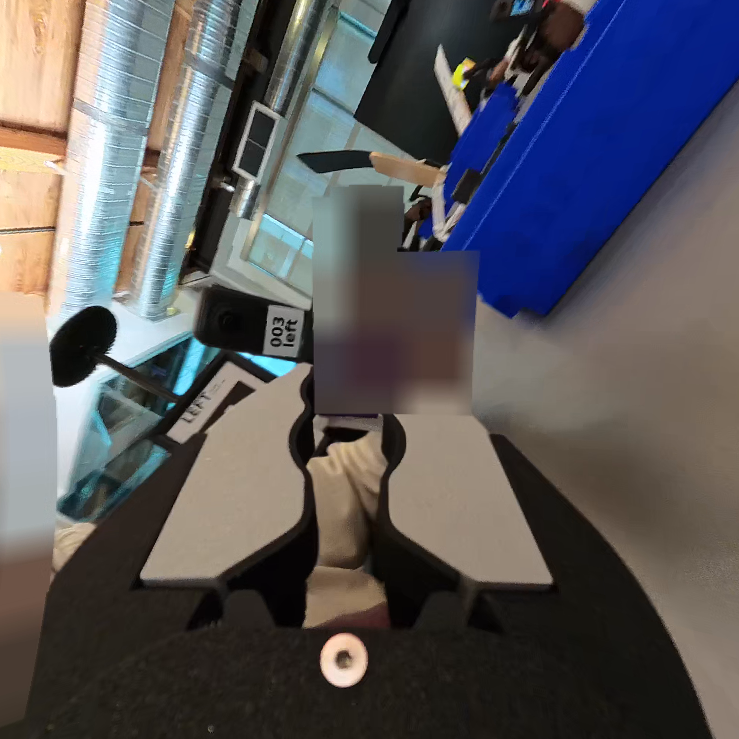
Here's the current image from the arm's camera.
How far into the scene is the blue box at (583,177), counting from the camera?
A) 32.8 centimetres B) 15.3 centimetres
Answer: A
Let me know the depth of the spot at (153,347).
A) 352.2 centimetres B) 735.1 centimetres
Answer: A
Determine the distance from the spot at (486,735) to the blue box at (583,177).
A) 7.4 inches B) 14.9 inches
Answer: B
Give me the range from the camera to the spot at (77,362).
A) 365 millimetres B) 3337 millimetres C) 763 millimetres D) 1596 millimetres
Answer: D
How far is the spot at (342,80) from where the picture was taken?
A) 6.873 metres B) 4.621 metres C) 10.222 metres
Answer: B
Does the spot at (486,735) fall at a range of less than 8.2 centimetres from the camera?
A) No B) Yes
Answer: B
